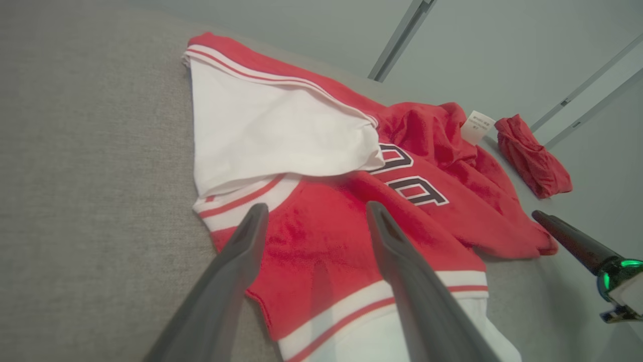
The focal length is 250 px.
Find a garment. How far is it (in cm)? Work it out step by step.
Pixel: (541, 170)
Endpoints: (500, 119), (559, 192)
Span in the image = √((559 - 500)² + (192 - 119)²) = 94 px
Real span ≈ 15.2 cm
Depth = focal length × real span / span in the image = 250 × 15.2 / 94 = 40.4 cm
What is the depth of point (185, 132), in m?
0.15
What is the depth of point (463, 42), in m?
0.72
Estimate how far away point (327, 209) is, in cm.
15.4
